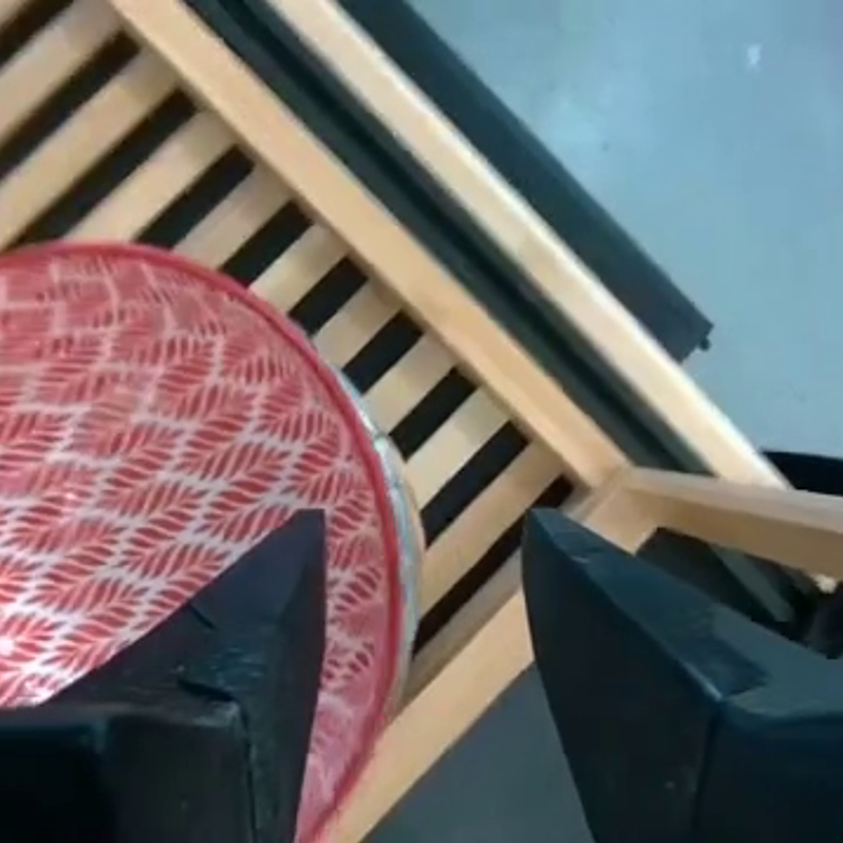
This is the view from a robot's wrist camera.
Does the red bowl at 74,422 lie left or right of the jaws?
Left
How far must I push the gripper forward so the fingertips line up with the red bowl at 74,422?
1.9 in
